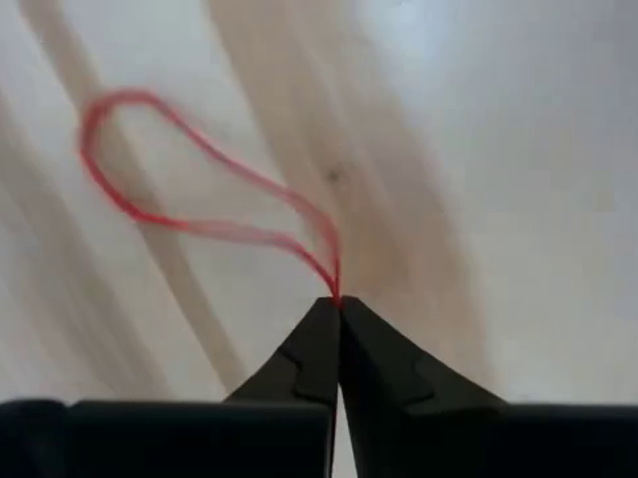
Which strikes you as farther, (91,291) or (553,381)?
(553,381)

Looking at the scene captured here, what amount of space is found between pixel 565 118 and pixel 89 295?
145 mm

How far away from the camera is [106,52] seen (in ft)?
0.353

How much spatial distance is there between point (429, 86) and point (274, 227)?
57 millimetres

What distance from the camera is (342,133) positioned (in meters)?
0.119

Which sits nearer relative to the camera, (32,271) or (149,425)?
(149,425)

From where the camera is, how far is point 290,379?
64 millimetres

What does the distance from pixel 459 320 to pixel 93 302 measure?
0.361ft

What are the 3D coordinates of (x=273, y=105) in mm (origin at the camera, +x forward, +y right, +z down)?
(115, -12, -36)

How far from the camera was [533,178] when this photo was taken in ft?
0.420

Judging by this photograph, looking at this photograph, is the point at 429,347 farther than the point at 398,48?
Yes

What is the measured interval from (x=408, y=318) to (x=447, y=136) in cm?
5.5

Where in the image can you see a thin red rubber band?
[202,173]

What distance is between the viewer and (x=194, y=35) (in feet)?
0.358

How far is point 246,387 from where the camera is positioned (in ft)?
0.204

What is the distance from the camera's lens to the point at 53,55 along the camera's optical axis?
0.106 m

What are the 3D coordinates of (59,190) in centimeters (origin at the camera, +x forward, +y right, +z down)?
(11.4, -7.1, -1.3)

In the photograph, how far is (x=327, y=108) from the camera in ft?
0.384
